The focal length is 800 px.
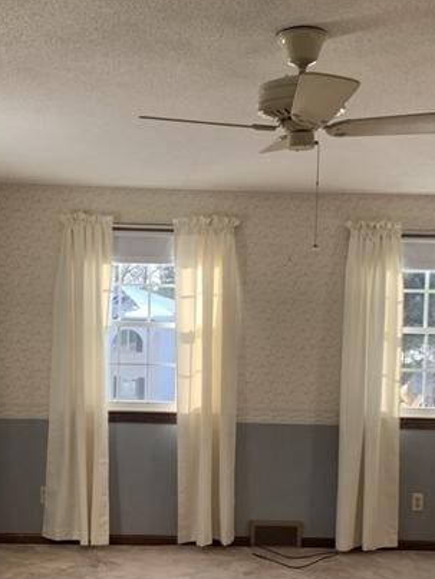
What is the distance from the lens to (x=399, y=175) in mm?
4872

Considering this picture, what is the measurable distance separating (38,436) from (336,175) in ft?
8.61

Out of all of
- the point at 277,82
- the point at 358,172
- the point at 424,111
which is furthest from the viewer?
the point at 358,172

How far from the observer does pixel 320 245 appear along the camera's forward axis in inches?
219

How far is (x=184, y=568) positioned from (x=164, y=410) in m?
1.08

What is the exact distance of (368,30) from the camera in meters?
2.52

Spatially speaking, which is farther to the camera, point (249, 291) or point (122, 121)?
point (249, 291)

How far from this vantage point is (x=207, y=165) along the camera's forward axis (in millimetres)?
4640

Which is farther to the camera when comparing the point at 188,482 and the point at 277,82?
the point at 188,482

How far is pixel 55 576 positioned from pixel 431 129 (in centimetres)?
343

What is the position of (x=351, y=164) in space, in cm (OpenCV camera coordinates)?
(73, -68, 452)

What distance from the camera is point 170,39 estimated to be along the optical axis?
8.61 ft

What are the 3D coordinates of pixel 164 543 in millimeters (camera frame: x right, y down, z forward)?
(-364, 1744, 5369)

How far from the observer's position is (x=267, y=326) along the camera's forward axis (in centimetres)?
554

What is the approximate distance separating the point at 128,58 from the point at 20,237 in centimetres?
290

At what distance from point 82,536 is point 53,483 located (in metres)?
0.40

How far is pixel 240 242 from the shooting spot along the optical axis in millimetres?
5529

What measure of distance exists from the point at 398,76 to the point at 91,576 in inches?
131

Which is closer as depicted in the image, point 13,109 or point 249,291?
point 13,109

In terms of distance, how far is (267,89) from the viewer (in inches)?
103

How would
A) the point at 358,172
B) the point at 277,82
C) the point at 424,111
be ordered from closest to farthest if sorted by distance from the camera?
1. the point at 277,82
2. the point at 424,111
3. the point at 358,172

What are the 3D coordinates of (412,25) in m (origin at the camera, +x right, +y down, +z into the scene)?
(0.58, -0.78, 2.47)

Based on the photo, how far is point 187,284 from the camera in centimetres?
542
